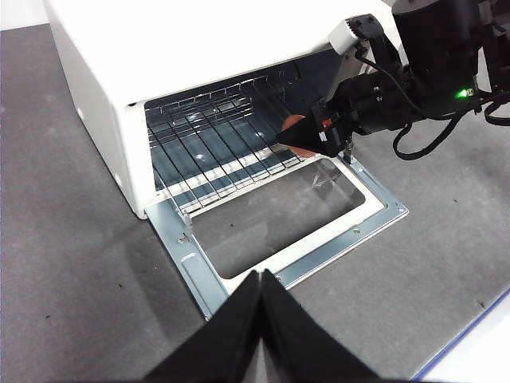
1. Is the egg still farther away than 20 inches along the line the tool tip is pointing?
nope
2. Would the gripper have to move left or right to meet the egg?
right
